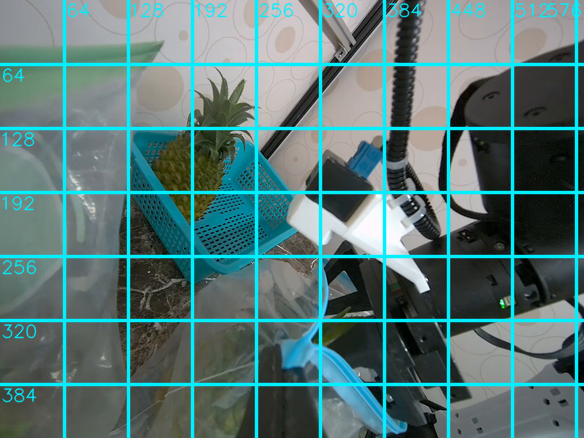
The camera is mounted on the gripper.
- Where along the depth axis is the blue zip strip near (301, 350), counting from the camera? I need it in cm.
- approx. 8.7 cm
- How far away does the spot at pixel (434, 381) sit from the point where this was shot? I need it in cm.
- approx. 13.7 cm
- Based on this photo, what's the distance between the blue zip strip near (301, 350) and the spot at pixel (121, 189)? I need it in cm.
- approx. 12.5 cm
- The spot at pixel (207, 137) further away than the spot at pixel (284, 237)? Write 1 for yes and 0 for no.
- 0
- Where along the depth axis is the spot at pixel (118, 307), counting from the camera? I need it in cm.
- approx. 30.6 cm
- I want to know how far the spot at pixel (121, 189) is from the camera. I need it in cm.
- approx. 13.3 cm
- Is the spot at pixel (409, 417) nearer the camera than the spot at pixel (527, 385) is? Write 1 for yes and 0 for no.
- 1
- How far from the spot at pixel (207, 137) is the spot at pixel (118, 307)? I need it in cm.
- approx. 24.4 cm
